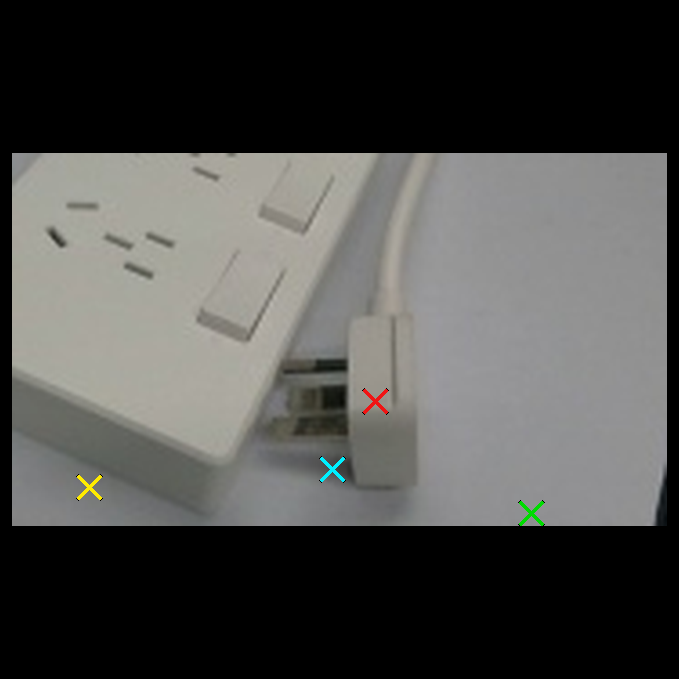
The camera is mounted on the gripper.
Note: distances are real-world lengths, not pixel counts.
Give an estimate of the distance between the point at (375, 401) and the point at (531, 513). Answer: 63 millimetres
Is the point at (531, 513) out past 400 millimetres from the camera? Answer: no
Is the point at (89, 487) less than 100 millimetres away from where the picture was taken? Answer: no
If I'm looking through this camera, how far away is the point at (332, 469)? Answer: About 205 millimetres.
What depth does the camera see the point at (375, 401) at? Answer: 181 millimetres from the camera.
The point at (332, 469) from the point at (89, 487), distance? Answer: Roughly 62 millimetres in a straight line.
